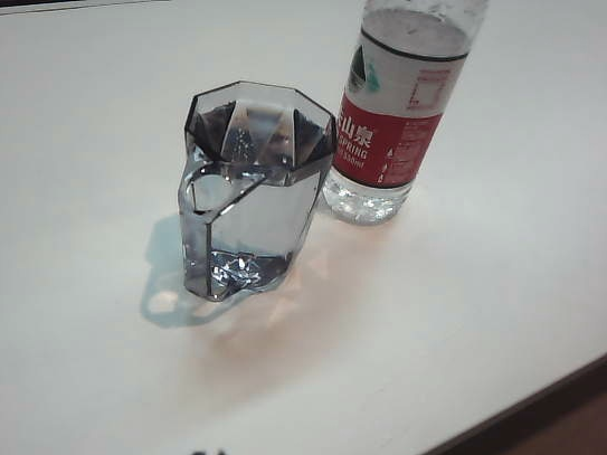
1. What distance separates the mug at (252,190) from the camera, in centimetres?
Around 24.8 cm
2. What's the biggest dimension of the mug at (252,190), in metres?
Around 0.122 m
